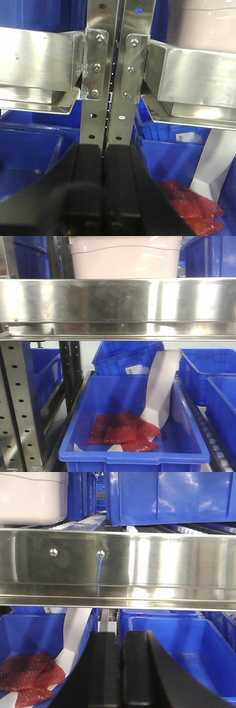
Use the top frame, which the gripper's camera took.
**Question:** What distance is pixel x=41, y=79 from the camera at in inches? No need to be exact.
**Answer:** 11 in

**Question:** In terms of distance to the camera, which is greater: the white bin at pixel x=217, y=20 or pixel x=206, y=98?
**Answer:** the white bin at pixel x=217, y=20

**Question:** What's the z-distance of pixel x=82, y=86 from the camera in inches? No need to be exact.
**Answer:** 16 in

